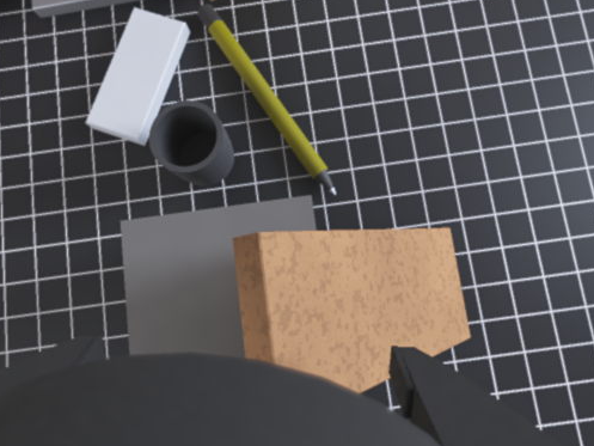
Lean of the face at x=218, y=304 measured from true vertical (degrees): 90°
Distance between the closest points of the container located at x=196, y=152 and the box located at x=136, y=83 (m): 0.018 meters
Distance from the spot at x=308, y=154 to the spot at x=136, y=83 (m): 0.102 meters
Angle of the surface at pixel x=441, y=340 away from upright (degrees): 41°
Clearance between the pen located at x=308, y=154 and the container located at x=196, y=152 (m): 0.025 meters
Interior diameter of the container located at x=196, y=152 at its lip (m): 0.029 meters
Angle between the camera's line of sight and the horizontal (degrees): 83°
